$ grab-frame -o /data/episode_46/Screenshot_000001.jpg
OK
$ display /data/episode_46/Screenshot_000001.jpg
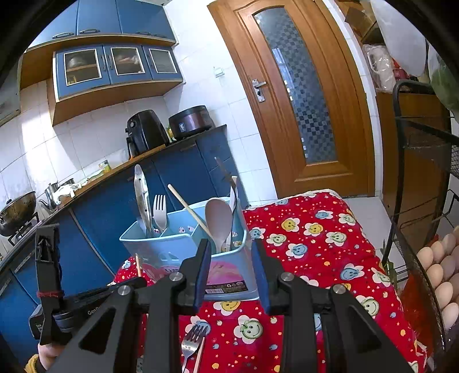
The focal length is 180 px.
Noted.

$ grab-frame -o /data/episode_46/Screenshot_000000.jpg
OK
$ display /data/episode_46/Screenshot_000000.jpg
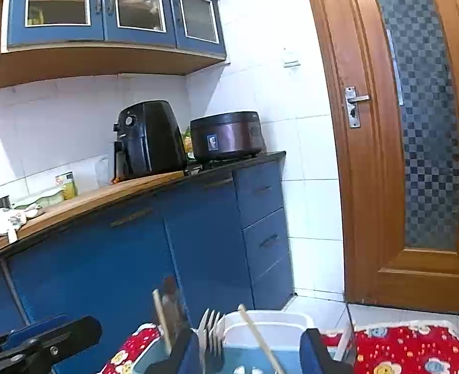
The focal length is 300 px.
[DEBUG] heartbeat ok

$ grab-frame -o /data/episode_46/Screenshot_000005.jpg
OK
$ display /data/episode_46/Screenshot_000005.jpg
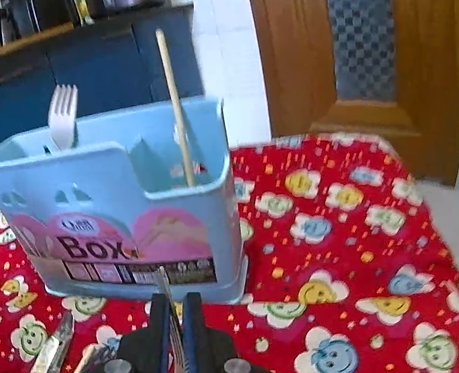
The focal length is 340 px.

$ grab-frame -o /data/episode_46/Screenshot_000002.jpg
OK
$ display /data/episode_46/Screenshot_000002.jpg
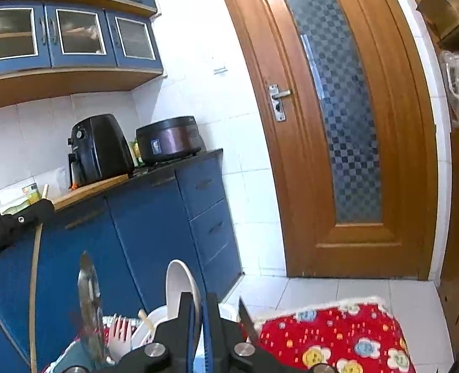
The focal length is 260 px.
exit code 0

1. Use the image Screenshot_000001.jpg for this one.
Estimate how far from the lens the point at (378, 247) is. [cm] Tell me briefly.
The point at (378, 247) is at a depth of 71.8 cm.
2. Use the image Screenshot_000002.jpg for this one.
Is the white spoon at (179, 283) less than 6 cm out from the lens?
No
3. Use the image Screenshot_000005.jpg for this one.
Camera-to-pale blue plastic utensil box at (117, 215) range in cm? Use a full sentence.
The camera's distance to the pale blue plastic utensil box at (117, 215) comes out to 20.1 cm.
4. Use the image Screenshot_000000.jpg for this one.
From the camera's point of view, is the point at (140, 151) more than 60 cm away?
Yes
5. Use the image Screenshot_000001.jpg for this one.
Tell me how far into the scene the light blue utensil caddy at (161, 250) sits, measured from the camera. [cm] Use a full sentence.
The light blue utensil caddy at (161, 250) appears at a camera distance of 20.3 cm.
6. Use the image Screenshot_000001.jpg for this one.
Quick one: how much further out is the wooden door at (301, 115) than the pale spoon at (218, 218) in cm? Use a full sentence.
Taking the pale spoon at (218, 218) as the reference, the wooden door at (301, 115) is farther away by 90.1 cm.
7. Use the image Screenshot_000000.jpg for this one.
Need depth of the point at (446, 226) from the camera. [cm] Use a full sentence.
The z-distance from the camera to the point at (446, 226) is 106.0 cm.
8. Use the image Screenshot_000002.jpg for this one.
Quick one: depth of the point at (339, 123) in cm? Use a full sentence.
Looking through the camera, the point at (339, 123) is about 112.2 cm away.
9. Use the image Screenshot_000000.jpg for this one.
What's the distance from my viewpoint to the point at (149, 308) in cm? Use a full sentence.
From the lens, the point at (149, 308) is about 79.1 cm away.
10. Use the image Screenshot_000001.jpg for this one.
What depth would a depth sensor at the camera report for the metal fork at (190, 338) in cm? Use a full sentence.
The range from the camera to the metal fork at (190, 338) is 17.6 cm.
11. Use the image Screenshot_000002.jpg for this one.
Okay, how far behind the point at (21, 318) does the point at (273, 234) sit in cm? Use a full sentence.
The offset in depth of the point at (273, 234) relative to the point at (21, 318) is 100.7 cm.
